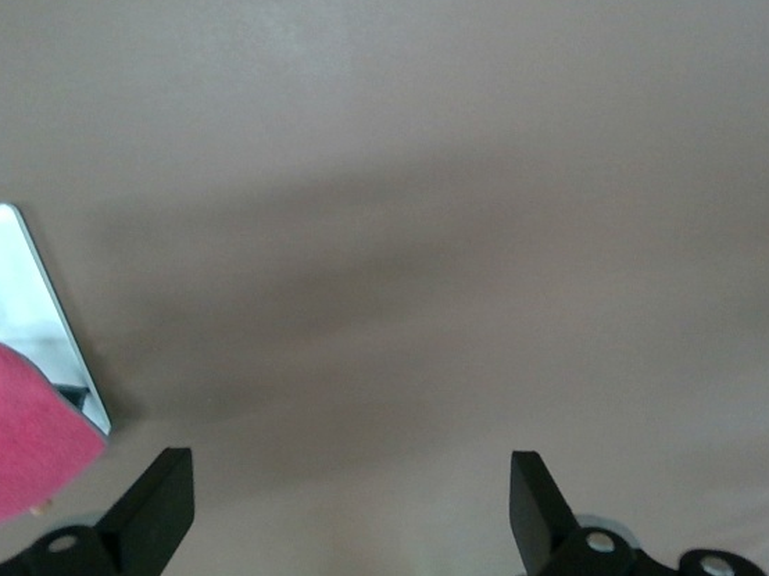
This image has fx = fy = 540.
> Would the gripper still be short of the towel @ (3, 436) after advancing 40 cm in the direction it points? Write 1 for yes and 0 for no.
0
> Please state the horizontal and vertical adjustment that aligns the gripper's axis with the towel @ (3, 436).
Left: 0.275 m, down: 0.092 m
